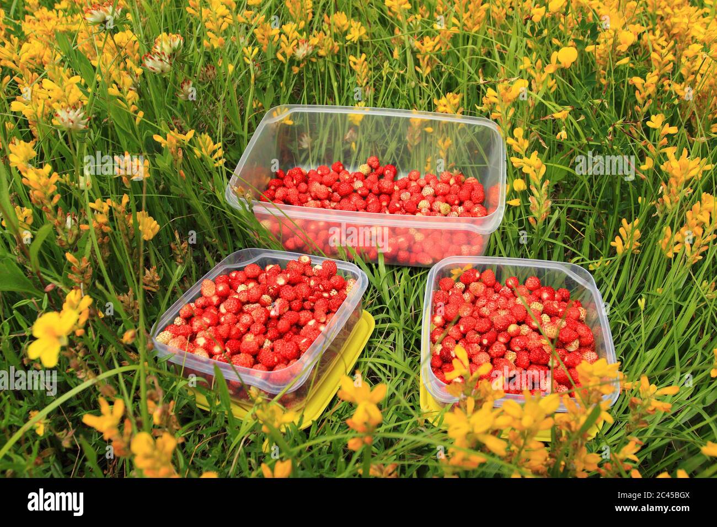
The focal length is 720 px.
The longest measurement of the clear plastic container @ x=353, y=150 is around 25cm.
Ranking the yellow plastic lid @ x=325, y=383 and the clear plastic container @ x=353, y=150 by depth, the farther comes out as the clear plastic container.
